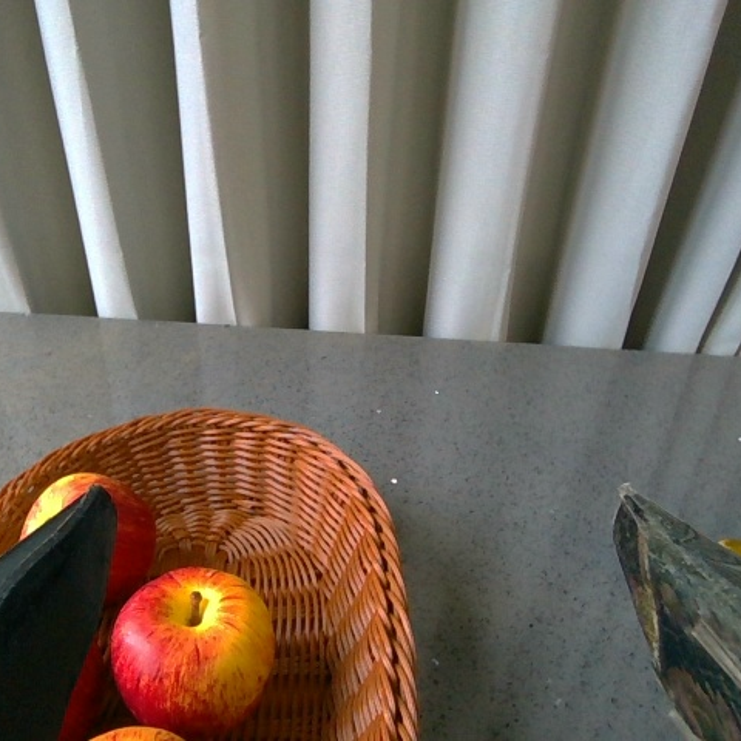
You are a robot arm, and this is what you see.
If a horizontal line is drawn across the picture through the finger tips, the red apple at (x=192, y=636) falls below it.
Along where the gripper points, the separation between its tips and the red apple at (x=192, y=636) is 3.7 inches.
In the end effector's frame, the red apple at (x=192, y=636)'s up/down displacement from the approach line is 6.1 inches down.
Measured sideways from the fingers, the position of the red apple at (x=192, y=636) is 2.2 inches to the left.
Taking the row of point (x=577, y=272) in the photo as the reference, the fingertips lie below it.
